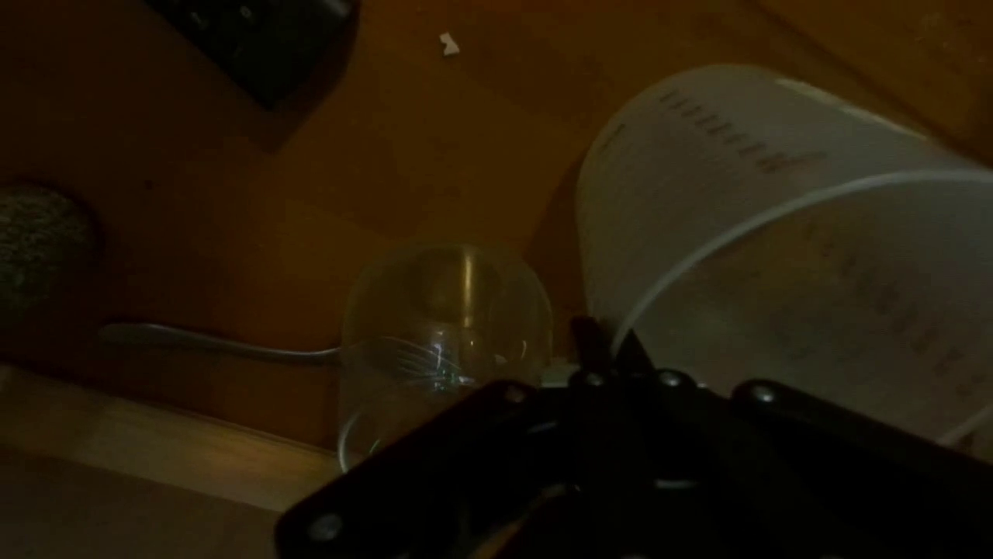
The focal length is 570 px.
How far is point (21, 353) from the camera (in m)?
0.301
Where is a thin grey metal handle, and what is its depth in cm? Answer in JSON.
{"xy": [122, 332], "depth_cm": 29.5}
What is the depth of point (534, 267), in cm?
28.8
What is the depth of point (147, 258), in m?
0.276
